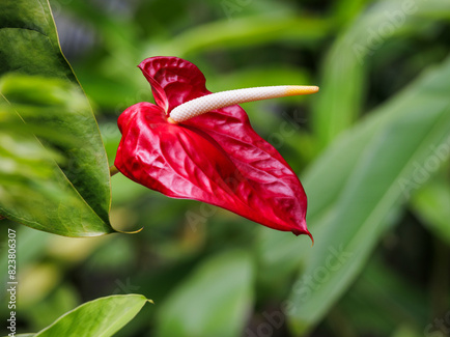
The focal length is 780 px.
The estimated length of the white spadix is 67mm.
